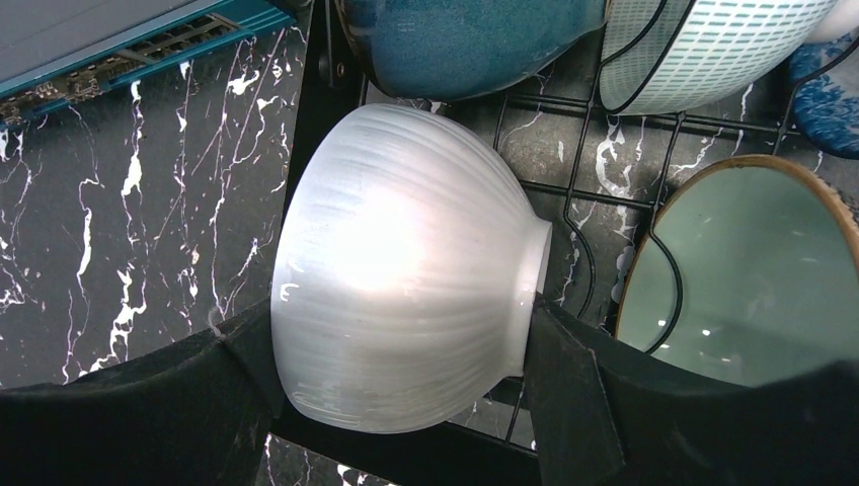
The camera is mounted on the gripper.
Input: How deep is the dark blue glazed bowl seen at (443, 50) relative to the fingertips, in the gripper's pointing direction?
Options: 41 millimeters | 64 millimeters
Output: 41 millimeters
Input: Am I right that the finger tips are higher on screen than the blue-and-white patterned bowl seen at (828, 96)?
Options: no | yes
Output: no
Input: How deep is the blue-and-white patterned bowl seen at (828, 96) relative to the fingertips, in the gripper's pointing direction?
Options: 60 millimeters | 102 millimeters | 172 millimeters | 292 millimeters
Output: 60 millimeters
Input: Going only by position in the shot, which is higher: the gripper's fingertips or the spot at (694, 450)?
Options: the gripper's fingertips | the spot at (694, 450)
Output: the gripper's fingertips
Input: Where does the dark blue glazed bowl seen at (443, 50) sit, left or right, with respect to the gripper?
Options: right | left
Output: right
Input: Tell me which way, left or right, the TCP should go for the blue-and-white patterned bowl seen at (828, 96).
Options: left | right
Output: right
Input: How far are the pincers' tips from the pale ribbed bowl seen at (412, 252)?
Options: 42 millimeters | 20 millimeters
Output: 42 millimeters
